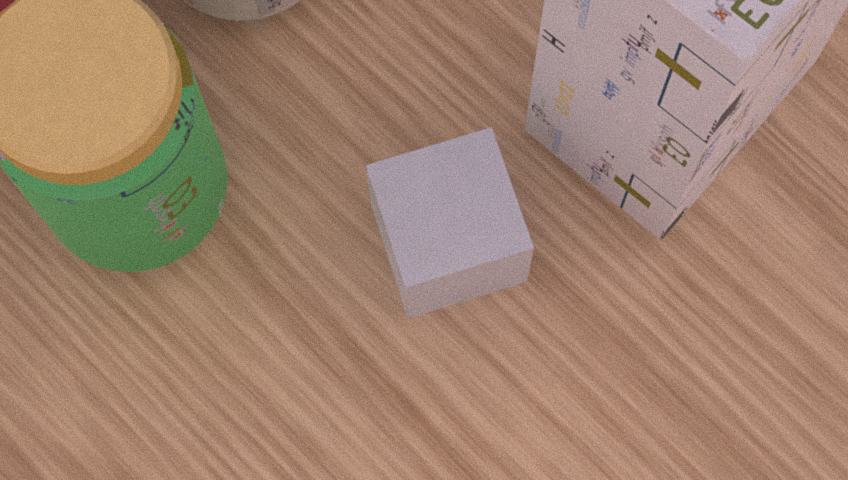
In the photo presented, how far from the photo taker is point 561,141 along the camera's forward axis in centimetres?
59.3

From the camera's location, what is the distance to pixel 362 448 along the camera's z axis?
582 mm

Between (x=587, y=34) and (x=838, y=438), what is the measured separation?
0.18 meters

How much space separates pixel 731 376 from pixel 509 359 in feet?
0.26

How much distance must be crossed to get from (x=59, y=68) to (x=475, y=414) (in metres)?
0.19

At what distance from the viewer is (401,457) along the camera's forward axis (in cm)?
58.1

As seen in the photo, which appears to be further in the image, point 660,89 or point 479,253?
point 479,253

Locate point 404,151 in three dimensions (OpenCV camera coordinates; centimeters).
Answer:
(-0.7, -3.3, 61.2)

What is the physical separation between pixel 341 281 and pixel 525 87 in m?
0.10

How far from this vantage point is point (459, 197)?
559 millimetres

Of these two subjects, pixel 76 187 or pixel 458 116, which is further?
pixel 458 116

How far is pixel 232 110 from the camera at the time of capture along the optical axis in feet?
2.02

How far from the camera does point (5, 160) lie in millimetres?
512

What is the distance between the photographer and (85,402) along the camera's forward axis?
587 mm

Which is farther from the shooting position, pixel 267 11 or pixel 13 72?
pixel 267 11

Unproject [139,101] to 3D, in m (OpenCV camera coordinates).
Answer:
(-0.086, -0.042, 0.498)

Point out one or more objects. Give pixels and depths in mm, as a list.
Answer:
- block (450, 222): 557 mm

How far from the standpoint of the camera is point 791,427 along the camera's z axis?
58.2 cm
